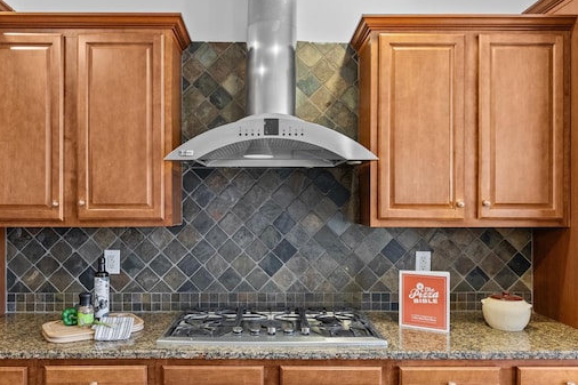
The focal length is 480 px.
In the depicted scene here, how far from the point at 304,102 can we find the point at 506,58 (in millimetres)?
1003

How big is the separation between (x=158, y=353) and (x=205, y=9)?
1830 millimetres

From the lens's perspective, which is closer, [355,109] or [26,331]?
[26,331]

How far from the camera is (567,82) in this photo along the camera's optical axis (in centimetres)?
228

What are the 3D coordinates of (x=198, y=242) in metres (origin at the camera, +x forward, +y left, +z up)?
(2.60, 0.49, -0.27)

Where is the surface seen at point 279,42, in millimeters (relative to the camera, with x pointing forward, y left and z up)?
(2328, 47, 714)

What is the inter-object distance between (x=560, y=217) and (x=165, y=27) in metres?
2.05

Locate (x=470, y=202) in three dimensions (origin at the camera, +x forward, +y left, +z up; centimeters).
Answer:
(228, -85, -5)

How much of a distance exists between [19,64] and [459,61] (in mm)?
2044

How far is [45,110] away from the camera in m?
2.22

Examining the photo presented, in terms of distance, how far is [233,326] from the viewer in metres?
2.22

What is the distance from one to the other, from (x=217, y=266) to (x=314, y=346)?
0.84 meters

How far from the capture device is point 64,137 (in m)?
2.24

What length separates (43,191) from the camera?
7.27ft

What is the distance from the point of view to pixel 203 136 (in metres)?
2.09

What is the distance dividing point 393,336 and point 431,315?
22 cm

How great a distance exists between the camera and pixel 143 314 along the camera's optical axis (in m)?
2.52

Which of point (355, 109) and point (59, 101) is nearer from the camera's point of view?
point (59, 101)

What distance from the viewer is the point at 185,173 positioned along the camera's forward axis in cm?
261

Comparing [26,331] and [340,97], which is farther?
[340,97]

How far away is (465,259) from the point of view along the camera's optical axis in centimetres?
263
